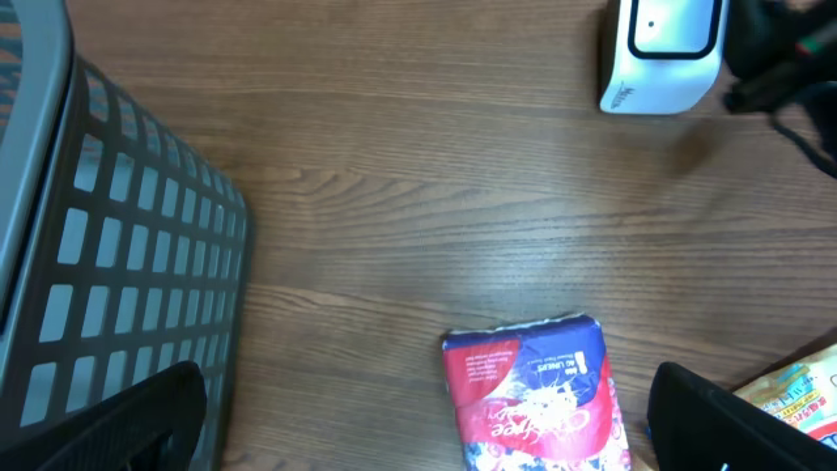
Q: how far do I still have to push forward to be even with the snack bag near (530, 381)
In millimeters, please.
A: 186
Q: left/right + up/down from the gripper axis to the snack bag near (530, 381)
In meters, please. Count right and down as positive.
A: (0.090, 0.184)
